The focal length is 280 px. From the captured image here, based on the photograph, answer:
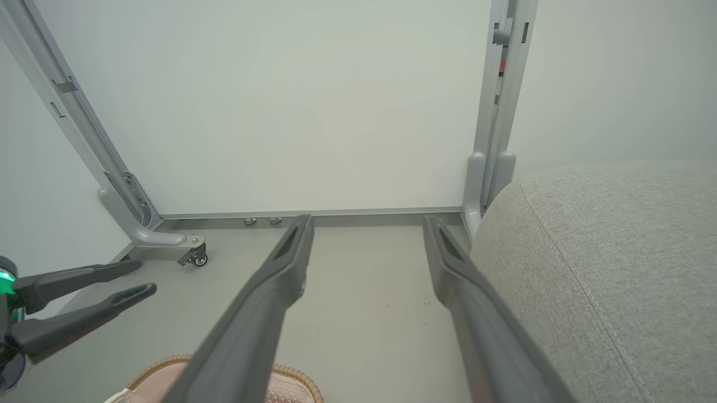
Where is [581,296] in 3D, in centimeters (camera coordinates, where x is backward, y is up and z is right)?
(-21.4, -7.7, 17.8)

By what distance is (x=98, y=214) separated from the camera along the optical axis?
63.1 centimetres

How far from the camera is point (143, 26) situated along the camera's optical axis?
0.532 metres

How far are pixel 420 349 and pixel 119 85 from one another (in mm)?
854

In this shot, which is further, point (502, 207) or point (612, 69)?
point (612, 69)

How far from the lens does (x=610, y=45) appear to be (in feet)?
1.555

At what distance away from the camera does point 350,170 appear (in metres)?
0.676

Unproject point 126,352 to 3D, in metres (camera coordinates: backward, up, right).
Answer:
(-0.549, -0.321, -0.486)

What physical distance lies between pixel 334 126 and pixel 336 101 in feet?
0.188

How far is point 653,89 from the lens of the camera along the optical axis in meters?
0.501

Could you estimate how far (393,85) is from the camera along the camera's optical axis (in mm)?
559

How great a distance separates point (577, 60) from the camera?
49.5cm

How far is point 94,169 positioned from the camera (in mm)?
624

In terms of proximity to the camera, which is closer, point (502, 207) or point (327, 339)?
point (502, 207)

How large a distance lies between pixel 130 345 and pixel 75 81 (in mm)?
611

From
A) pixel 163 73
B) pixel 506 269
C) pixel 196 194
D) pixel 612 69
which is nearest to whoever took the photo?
pixel 506 269

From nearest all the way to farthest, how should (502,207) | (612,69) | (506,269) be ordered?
(506,269)
(502,207)
(612,69)

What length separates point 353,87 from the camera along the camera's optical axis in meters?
0.569

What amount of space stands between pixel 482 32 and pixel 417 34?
0.118 meters

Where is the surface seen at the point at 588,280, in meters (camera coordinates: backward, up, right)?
(-0.219, -0.066, 0.188)

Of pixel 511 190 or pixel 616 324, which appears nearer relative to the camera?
pixel 616 324

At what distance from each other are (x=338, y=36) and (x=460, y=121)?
11.92 inches

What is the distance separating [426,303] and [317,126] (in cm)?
45.1
